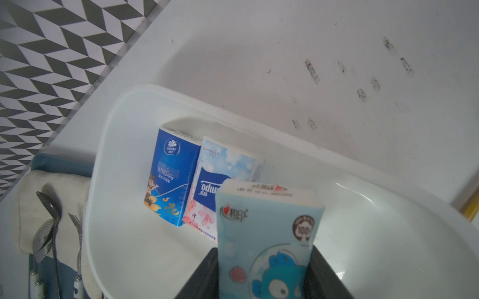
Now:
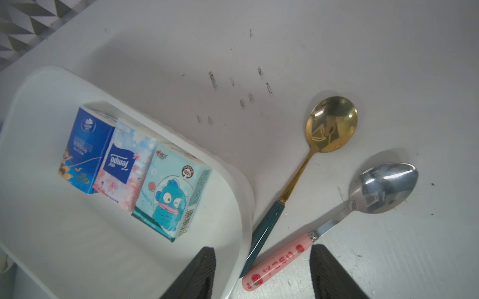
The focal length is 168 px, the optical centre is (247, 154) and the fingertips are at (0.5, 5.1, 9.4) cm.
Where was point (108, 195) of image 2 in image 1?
[203, 230]
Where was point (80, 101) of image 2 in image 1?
[160, 121]
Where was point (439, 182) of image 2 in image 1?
out of view
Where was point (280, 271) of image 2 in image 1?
out of view
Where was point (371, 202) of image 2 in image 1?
out of view
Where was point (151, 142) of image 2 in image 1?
[249, 161]
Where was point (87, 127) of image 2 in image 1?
[170, 151]
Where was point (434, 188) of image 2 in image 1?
out of view
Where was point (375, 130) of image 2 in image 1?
out of view
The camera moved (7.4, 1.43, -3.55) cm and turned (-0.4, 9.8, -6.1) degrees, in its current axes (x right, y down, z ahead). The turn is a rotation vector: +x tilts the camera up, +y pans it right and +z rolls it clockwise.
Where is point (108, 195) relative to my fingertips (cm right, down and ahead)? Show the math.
In image 1: (203, 230)
Lens distortion: small
With the camera's turn undone = (203, 230) rotated by (0.4, -9.8, 6.1) degrees = (162, 227)
Parallax in x = 162 - 108 = 54 px
Pixels from centre = 162 - 247 = -85 px
Depth = (focal length * move right - pixels from centre * move ahead) / parallax = (168 * 7.4 - (-85) * (-3.55)) / 54 = (1243.2 - 301.75) / 54 = 941.45 / 54 = 17.4 cm
Right of the camera ≈ -14.5 cm
Down from the camera ≈ 4.0 cm
From the fingertips = (right, down, depth) - fingertips = (-14.5, 4.0, 17.4) - (0.5, 5.1, 9.4) = (-15.0, -1.1, 8.0) cm
Between the fingers? no
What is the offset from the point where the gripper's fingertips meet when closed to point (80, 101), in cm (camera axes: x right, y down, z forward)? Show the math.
In image 1: (160, 121)
Lens distortion: small
With the camera's turn undone = (160, 121) rotated by (0.4, -9.8, 6.1) degrees = (124, 104)
Parallax in x = 124 - 80 = 44 px
Pixels from centre = 124 - 247 = -123 px
Depth = (focal length * move right - pixels from centre * move ahead) / parallax = (168 * 7.4 - (-123) * (-3.55)) / 44 = (1243.2 - 436.65) / 44 = 806.55 / 44 = 18.3 cm
Right of the camera ≈ -18.4 cm
Down from the camera ≈ -5.4 cm
From the fingertips = (right, down, depth) - fingertips = (-18.4, -5.4, 18.3) - (0.5, 5.1, 9.4) = (-18.9, -10.5, 8.9) cm
Between the fingers? no
